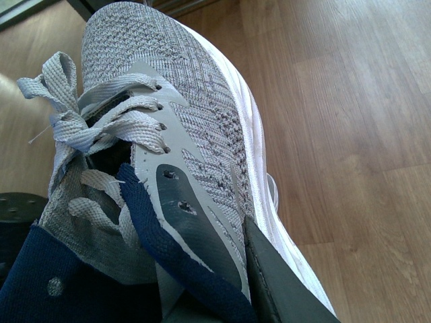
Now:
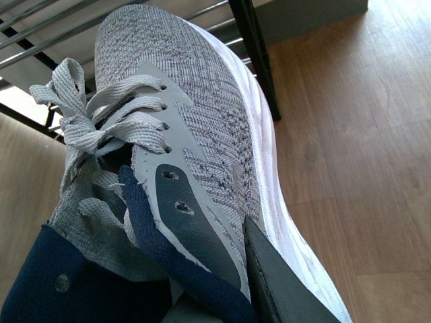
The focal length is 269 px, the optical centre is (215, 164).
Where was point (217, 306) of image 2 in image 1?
on the gripper
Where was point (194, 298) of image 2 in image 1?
on the gripper
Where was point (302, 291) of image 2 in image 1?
on the gripper
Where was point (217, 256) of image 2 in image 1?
on the gripper
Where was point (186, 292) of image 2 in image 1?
on the gripper
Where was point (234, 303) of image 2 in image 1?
on the gripper
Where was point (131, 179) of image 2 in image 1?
on the gripper
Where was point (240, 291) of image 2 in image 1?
on the gripper
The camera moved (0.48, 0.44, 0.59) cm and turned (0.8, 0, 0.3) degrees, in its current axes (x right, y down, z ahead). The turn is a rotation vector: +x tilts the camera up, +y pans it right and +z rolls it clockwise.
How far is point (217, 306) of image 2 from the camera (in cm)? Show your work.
In image 1: it moves with the camera, so can't triangulate
Depth by eye ≈ 5.8 cm
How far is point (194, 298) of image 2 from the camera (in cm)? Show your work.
In image 1: it moves with the camera, so can't triangulate
Depth by eye ≈ 6.0 cm
